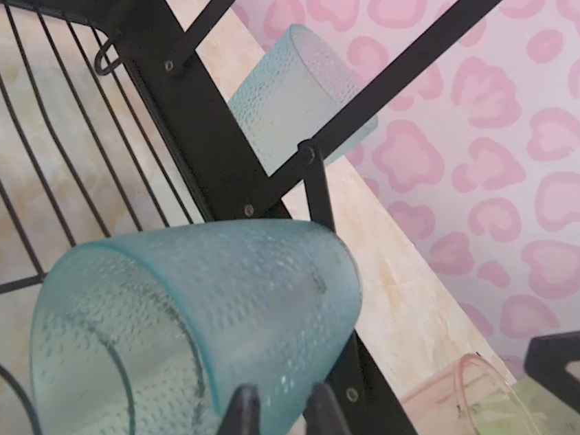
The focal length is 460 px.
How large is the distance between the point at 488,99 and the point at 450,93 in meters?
0.043

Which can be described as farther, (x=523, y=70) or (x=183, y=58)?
(x=523, y=70)

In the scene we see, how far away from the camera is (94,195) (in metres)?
0.239

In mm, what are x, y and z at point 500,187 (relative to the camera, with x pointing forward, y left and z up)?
(571, -257, 37)

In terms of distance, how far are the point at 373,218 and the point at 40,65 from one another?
1.183ft

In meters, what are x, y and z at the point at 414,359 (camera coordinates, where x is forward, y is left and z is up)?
(0.410, -0.104, -0.108)

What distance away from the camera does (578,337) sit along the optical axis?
0.636ft

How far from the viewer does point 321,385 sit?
97 millimetres

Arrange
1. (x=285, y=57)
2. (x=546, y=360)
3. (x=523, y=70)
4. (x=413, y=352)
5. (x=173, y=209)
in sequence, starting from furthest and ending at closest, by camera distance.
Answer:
(x=523, y=70) > (x=413, y=352) > (x=173, y=209) > (x=285, y=57) > (x=546, y=360)

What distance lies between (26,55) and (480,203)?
517 millimetres

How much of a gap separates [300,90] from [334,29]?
1.202ft

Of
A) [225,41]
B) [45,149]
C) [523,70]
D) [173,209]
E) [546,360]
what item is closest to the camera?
[546,360]

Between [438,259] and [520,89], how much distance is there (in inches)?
8.84

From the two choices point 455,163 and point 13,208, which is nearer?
point 13,208

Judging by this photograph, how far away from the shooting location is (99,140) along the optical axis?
0.830 ft

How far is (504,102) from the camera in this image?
53.8 cm

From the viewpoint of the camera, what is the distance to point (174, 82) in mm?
260

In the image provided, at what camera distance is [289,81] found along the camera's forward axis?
0.247 metres

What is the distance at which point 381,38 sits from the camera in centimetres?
55.7

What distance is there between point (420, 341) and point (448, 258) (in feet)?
0.687

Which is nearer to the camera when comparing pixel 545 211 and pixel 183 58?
pixel 183 58

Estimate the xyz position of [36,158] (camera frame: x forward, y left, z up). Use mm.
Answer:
(222, 124, 28)

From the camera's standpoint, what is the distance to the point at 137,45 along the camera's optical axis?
0.894 feet
